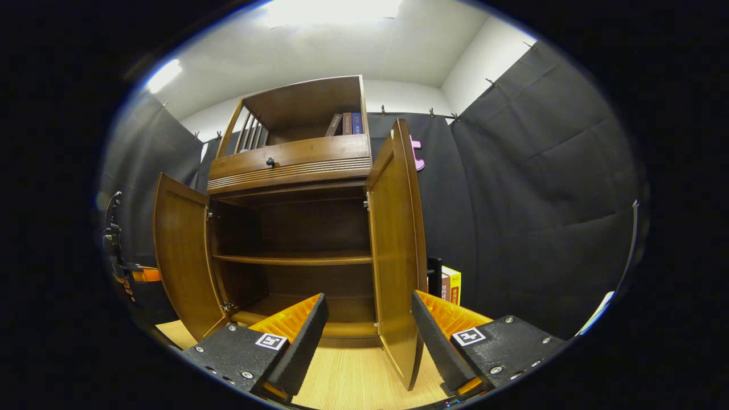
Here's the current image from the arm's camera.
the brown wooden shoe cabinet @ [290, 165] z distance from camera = 47.6 cm
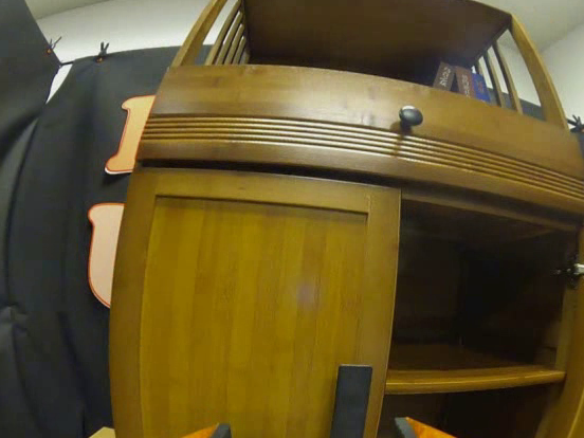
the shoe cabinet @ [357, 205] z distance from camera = 31.8 cm
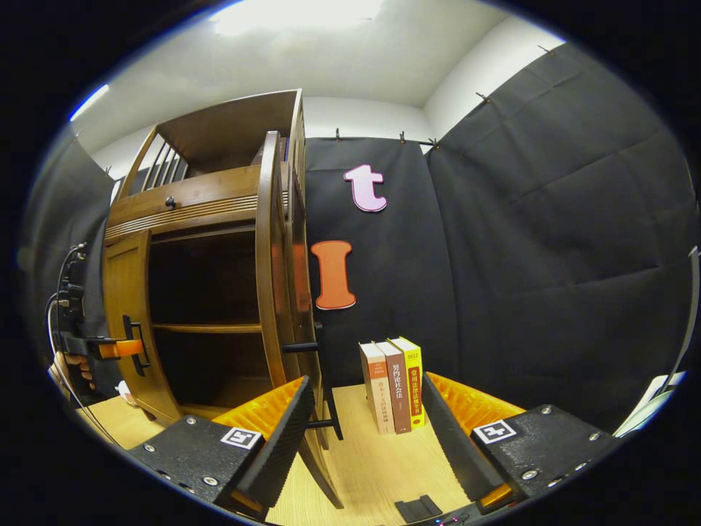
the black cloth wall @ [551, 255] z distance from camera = 57.1 cm
